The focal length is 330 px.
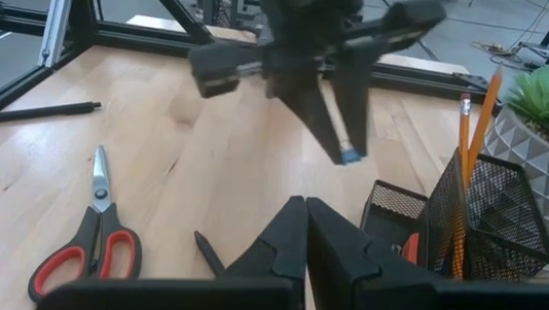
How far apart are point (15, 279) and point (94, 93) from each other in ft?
0.955

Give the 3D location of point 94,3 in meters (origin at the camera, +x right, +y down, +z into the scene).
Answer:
(-0.303, -0.254, 0.565)

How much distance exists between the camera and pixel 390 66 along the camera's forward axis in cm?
63.5

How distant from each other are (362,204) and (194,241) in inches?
7.06

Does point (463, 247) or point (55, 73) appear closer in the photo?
point (463, 247)

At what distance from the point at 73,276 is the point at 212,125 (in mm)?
243

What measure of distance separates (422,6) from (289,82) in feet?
0.369

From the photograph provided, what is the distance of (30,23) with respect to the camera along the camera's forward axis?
0.570 meters

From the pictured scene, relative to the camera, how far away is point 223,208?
1.070 ft

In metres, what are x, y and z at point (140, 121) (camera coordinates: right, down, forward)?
(-0.170, -0.043, 0.424)

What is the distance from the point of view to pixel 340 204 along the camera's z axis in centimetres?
35.3

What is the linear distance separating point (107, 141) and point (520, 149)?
410mm

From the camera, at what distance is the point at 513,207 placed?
0.276 metres

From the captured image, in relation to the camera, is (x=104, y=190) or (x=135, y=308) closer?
(x=135, y=308)

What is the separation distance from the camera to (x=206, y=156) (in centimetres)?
38.7

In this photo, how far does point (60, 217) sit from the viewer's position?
0.948ft

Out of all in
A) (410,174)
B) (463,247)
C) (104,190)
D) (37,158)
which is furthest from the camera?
(410,174)

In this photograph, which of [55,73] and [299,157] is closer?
[299,157]

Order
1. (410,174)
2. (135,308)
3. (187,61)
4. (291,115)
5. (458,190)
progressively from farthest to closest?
(187,61), (291,115), (410,174), (458,190), (135,308)

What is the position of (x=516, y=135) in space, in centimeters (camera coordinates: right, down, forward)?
(20.2, -1.6, 27.9)

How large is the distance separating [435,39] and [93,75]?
12.243ft

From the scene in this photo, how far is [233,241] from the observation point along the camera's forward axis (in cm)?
29.6

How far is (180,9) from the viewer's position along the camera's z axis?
544 mm
